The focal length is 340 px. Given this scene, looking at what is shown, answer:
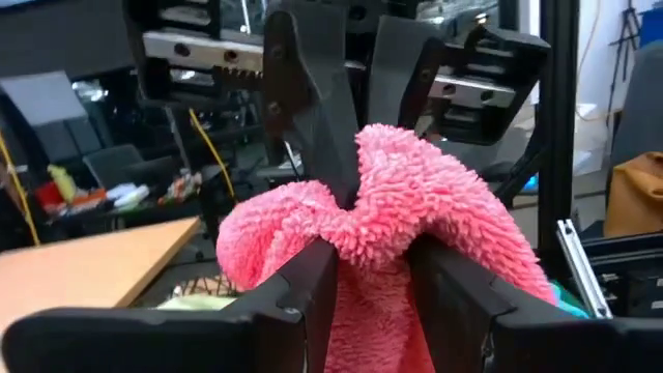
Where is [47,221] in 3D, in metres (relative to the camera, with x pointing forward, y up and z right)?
(1.903, -0.180, -1.650)

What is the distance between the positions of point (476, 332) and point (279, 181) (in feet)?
3.377

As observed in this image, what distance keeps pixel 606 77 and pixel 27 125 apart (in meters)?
5.055

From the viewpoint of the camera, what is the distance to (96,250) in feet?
3.382

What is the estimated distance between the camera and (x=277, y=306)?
2.39 inches

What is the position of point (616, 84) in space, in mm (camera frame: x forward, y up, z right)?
(2793, 889, 2380)

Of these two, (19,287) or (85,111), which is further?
(85,111)

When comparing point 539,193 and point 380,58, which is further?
point 539,193

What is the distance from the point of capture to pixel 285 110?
0.485 ft

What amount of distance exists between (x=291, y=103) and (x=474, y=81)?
9.3cm

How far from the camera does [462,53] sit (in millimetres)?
161

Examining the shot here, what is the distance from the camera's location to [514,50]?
15.6 cm

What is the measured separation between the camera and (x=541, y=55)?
15.4cm

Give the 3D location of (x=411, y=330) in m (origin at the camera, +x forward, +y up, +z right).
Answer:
(0.104, -0.044, 0.024)

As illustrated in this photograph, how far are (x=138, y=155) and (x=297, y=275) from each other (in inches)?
133.41

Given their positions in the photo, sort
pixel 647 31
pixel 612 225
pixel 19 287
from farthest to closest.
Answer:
pixel 647 31 > pixel 612 225 > pixel 19 287

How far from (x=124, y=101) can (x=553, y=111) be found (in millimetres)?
3708

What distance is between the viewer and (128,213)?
193.2cm

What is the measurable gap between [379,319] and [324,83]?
0.081 meters

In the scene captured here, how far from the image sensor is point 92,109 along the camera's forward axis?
3129mm

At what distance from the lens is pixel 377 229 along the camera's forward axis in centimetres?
9.0

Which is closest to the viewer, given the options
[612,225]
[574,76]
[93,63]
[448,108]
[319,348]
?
[319,348]

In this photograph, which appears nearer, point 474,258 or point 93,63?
point 474,258
